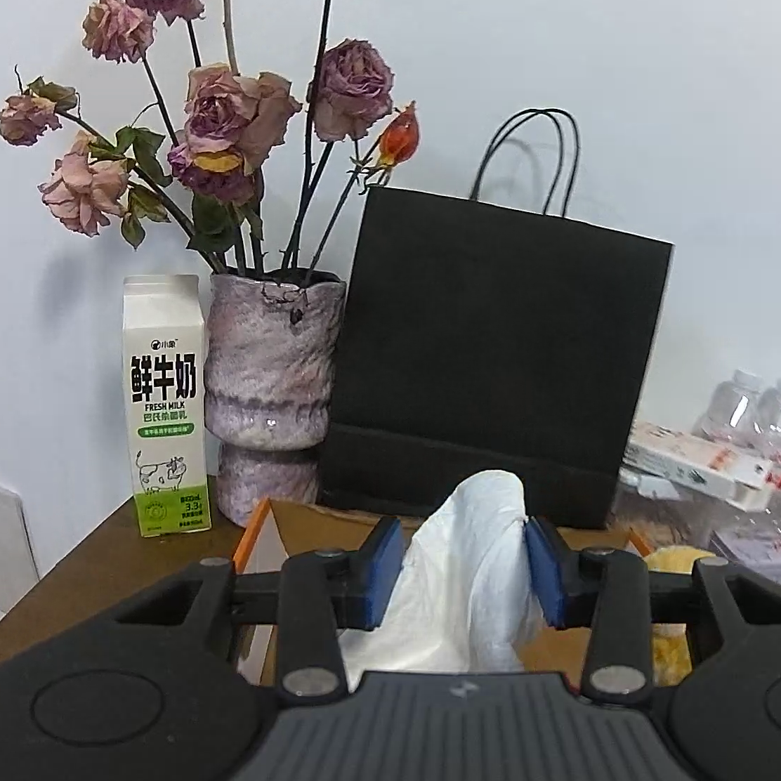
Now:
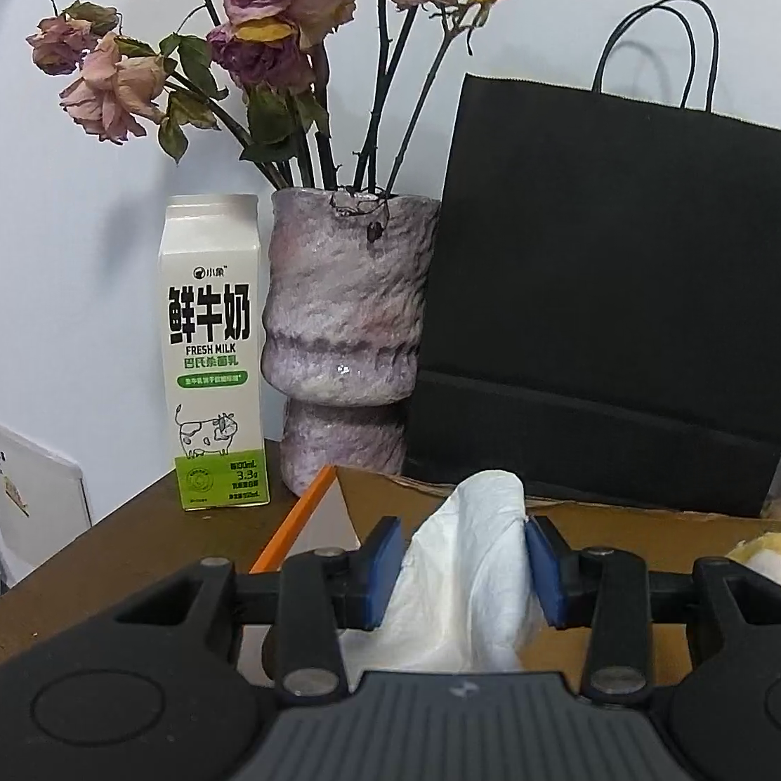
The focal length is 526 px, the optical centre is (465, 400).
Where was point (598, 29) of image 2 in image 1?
[484, 127]
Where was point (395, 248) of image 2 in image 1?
[311, 327]
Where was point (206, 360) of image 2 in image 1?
[161, 415]
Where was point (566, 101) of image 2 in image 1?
[449, 208]
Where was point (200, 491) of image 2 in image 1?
[156, 521]
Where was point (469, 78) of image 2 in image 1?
[373, 189]
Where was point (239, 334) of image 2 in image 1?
[187, 394]
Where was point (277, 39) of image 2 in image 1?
[227, 170]
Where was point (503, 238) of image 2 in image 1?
[396, 322]
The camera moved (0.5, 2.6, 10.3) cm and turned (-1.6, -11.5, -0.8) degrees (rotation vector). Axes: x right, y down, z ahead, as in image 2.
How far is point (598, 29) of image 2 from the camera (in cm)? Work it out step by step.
Same point in image 1: (484, 127)
Lens distortion: too large to triangulate
Estimated depth ~ 34.2 cm
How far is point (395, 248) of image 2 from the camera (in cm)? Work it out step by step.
Same point in image 1: (311, 327)
Lens distortion: small
With the camera's turn undone = (311, 327) rotated by (1.6, 11.5, 0.8) degrees = (421, 314)
Disparity in y = 314 - 248 = 66 px
Pixels from centre = 314 - 400 = -86 px
Depth = (focal length * move down - pixels from centre * move ahead) / disparity = (526 * 2.6 - (-86) * 10.3) / 66 = (1367.6 - (-885.8)) / 66 = 2253.4 / 66 = 34.1 cm
